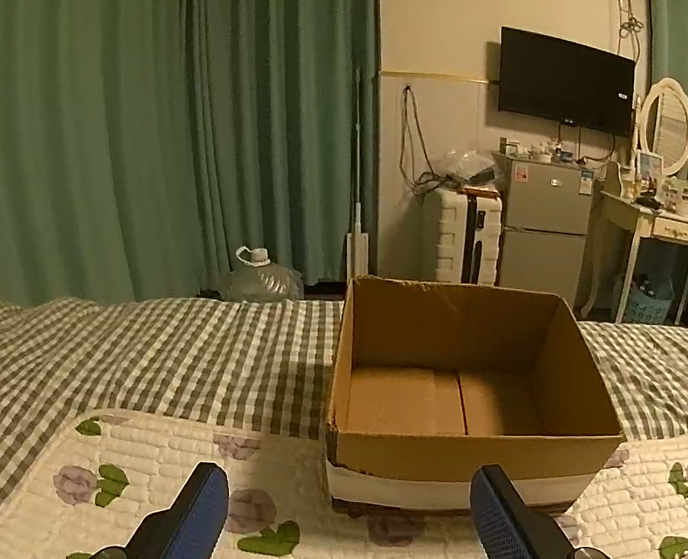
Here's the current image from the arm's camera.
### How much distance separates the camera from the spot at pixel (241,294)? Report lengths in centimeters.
166.4

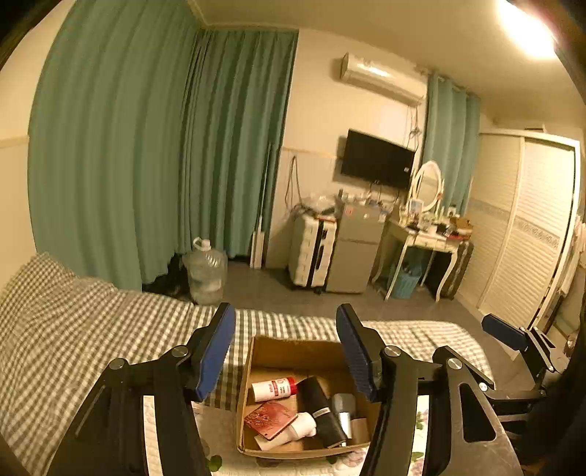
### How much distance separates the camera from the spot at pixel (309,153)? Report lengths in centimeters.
189.4

